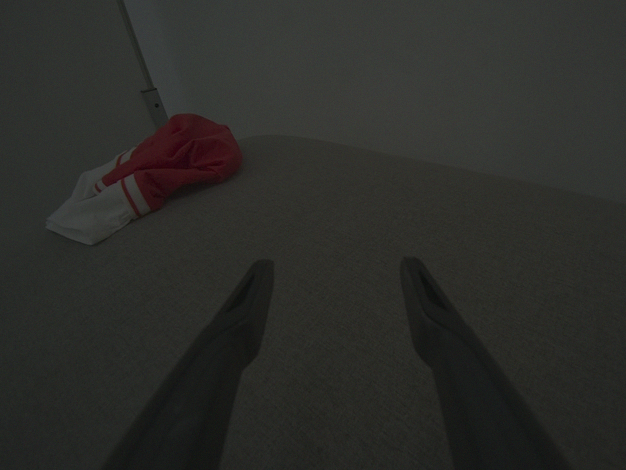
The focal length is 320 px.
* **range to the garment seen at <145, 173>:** 335 mm.
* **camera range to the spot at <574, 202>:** 260 mm.
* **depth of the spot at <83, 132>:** 922 mm.
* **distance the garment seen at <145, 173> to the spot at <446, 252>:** 293 mm.
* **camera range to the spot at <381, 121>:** 602 mm.
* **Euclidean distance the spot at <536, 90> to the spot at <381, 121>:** 261 mm.
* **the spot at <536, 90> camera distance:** 409 mm.
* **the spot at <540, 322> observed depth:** 155 mm.
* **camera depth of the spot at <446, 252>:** 215 mm.
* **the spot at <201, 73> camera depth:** 923 mm.
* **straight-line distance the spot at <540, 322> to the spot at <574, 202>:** 171 mm.
